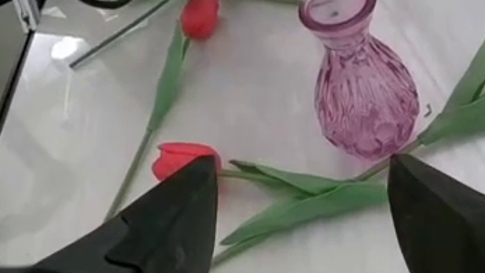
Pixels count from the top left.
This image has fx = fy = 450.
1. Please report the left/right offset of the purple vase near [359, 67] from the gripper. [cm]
My estimate is 4.0 cm to the right.
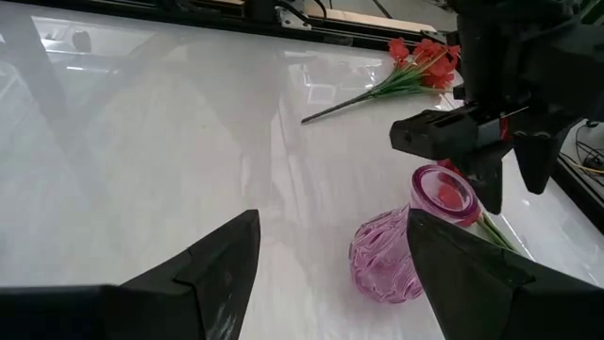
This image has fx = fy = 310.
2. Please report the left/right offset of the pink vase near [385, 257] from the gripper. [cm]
My estimate is 4.3 cm to the right.
